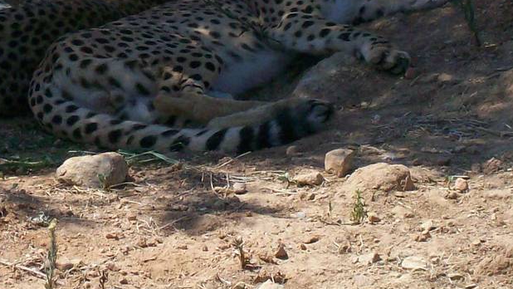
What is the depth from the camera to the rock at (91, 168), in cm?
710.4
